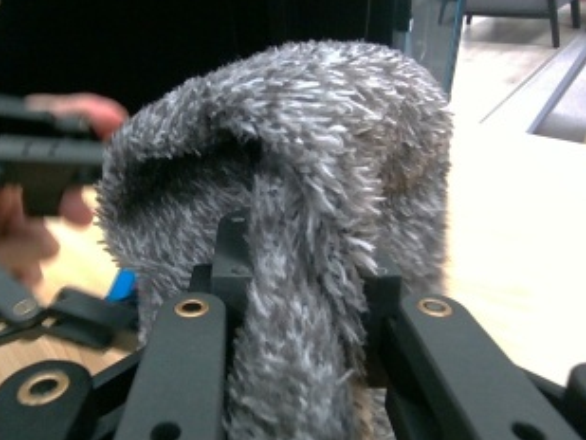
If you measured straight from the point at <378, 152> to the cloth at <310, 181> with a ruler, what would you get in mm? Answer in a sentence.
A string stretched from the point at <378, 152> to the cloth at <310, 181> would measure 21 millimeters.
How far is the cloth at <310, 181> from me, looking through this camera in mm? Answer in a sentence.
From the viewpoint of this photo, the cloth at <310, 181> is 80 millimeters away.
Which is the far one, the point at <99, 281> or the point at <313, 165>? Answer in a sentence.
Between the point at <99, 281> and the point at <313, 165>, the greater distance from the camera belongs to the point at <99, 281>.
How far away does the point at <332, 408> sit from the point where this was shot in mm? Answer in a sentence.
Looking through the camera, the point at <332, 408> is about 73 millimeters away.
Quick sanity check: the point at <533, 99> more than 1000 millimeters out from the camera?
Yes.
How far does the point at <480, 88> lie from the point of view of this shot in mm? Answer in a sentence.
Measured from the camera, the point at <480, 88> is 2234 millimeters away.
Is the point at <562, 101> more in the foreground than the point at <378, 152>?
No.
